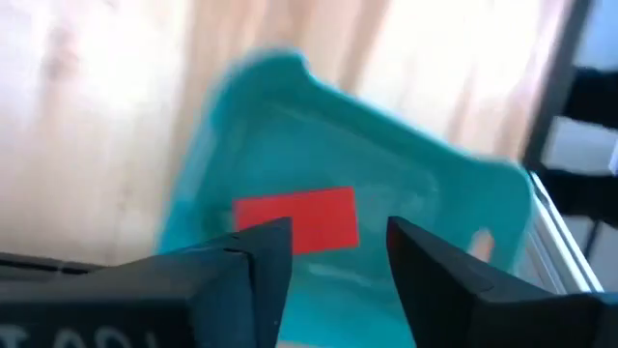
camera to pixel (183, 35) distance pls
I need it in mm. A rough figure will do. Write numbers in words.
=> One hundred fifty-two millimetres
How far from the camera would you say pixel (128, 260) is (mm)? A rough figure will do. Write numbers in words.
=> One hundred sixty-one millimetres
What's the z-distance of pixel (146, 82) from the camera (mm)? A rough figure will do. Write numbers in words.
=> One hundred fifty-one millimetres
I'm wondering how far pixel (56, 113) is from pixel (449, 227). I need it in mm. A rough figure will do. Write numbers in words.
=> Two hundred twenty-three millimetres
